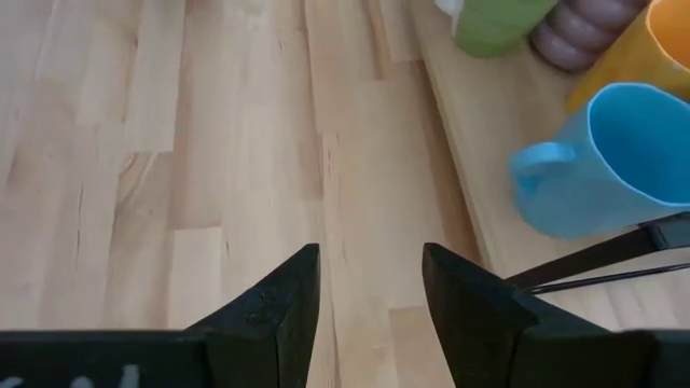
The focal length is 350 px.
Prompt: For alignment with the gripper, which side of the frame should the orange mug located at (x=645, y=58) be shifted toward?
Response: left

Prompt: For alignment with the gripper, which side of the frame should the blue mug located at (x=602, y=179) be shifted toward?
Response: left

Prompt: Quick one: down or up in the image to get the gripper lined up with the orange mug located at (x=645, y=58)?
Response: up

